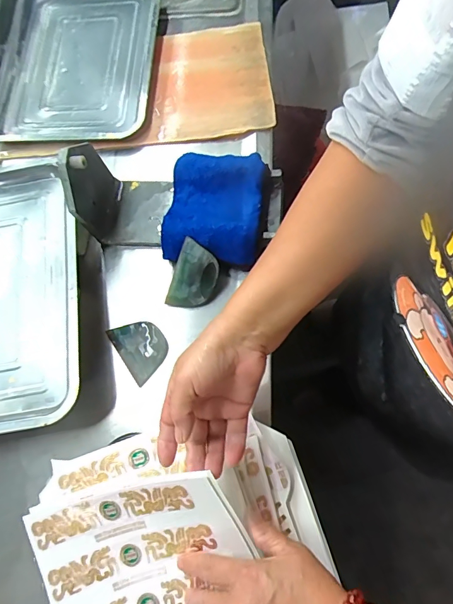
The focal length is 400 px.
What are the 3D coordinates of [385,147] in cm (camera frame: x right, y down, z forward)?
(11.6, -11.3, 29.0)

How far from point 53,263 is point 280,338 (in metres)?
0.334

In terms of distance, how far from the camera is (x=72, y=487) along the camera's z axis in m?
0.416

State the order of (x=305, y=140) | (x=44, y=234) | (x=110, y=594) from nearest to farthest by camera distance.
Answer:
(x=110, y=594) → (x=44, y=234) → (x=305, y=140)

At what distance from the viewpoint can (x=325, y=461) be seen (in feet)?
3.204

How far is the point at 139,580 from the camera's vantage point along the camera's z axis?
381mm

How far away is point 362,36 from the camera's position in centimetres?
122.5

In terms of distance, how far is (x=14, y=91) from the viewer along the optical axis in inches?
35.23

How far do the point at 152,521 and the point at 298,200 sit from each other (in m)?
0.325

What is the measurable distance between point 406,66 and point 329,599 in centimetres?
37.8

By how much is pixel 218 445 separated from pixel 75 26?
0.795 meters

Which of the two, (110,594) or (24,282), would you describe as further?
(24,282)

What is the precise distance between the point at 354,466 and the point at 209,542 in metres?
0.711

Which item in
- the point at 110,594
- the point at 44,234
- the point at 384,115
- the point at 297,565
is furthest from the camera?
the point at 44,234

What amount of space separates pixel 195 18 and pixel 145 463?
733 millimetres

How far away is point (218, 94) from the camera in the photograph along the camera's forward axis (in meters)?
0.625

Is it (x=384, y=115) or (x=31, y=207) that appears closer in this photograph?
(x=384, y=115)

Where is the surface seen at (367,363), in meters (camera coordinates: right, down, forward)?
(0.182, 0.079, 0.511)

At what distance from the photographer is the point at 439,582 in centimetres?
88.7

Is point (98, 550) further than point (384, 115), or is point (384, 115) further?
point (98, 550)

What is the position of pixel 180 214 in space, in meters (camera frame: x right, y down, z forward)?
(-0.061, -0.114, 0.520)

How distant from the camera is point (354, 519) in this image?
3.115 feet

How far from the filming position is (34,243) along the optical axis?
0.532 metres
